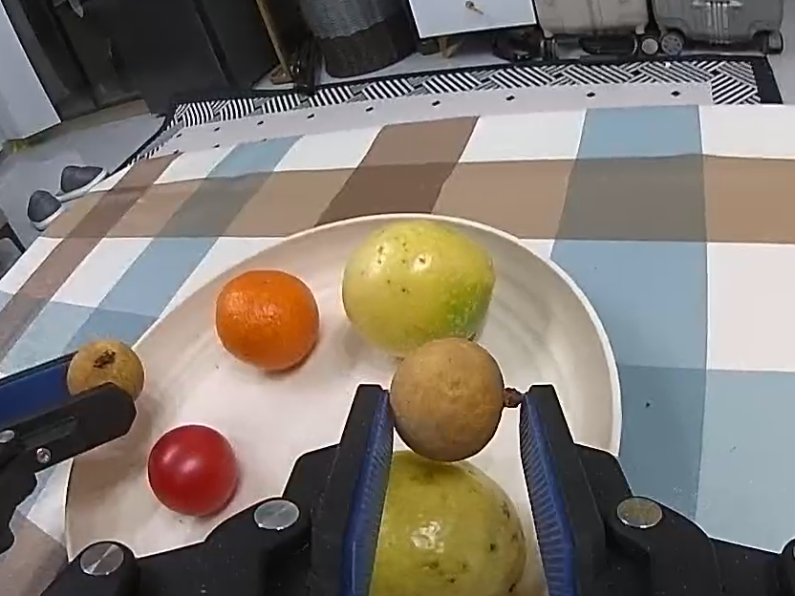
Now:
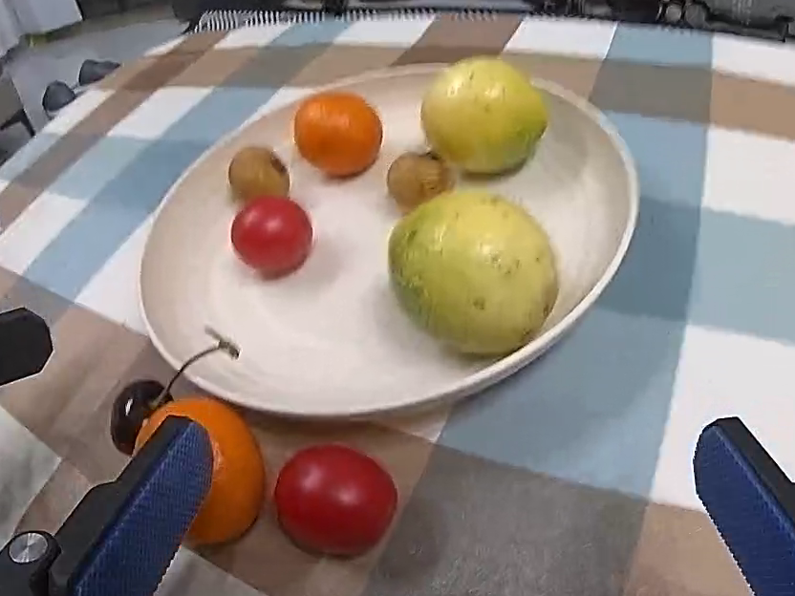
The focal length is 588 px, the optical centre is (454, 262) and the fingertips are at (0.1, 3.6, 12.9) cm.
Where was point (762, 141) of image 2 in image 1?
[772, 250]
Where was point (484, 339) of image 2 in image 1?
out of view
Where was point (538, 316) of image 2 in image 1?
out of view
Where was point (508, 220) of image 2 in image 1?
[449, 501]
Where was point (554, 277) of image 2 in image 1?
[518, 553]
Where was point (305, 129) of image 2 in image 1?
[226, 324]
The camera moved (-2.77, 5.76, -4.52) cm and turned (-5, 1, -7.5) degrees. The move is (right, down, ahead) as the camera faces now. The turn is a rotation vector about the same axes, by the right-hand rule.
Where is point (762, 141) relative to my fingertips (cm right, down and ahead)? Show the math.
Same point in image 1: (772, 250)
Lens distortion: too large to triangulate
Depth: about 28.0 cm
Right of the camera: about 16.6 cm
Down from the camera: about -6.5 cm
From the fingertips = (right, down, depth) - fingertips = (16.6, -6.5, 28.0) - (0.1, 3.6, 12.9) = (16.5, -10.1, 15.1) cm
Is that point where the fingertips would close? no
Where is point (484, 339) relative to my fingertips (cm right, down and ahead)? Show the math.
Same point in image 1: out of view, so can't triangulate
Depth: about 18.1 cm
Right of the camera = (x - centre x) * depth / focal length = (484 - 454) * 18.1 / 588 = 0.9 cm
Down from the camera = (y - centre y) * depth / focal length = (339 - 262) * 18.1 / 588 = 2.4 cm
From the fingertips = (right, down, depth) - fingertips = (0.9, 2.4, 18.1) - (0.1, 3.6, 12.9) = (0.8, -1.2, 5.2) cm
Is that point where the fingertips would close? no
